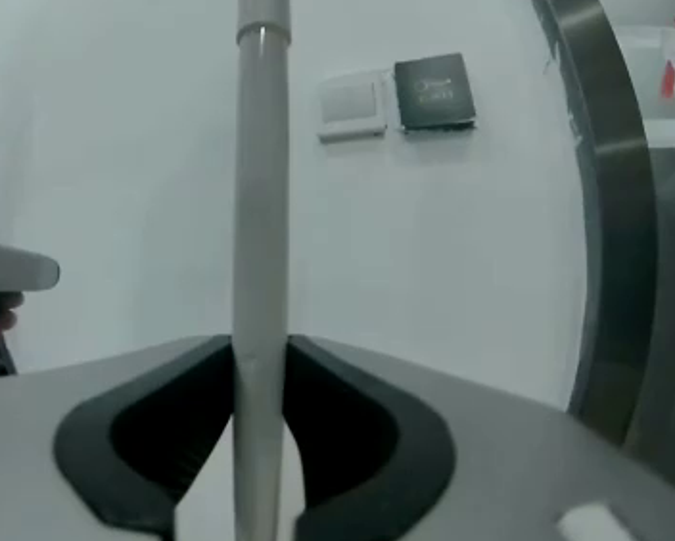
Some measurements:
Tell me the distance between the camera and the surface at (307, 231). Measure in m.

0.358 metres.

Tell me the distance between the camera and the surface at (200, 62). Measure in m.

0.356 metres.

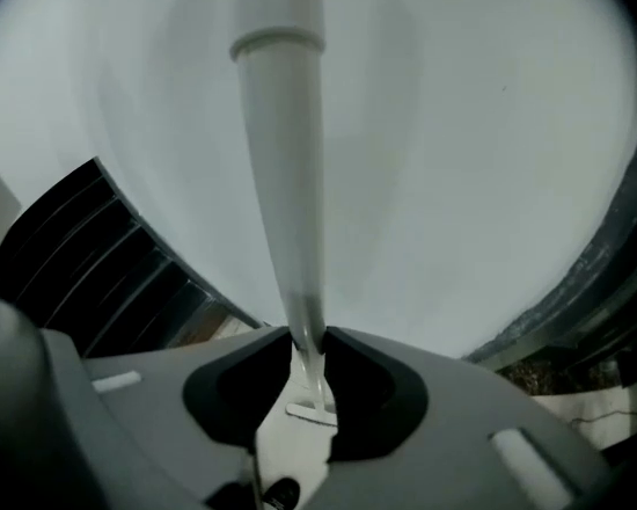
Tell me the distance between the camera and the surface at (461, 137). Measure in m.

0.077 metres.

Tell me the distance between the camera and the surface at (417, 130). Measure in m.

0.085 metres.

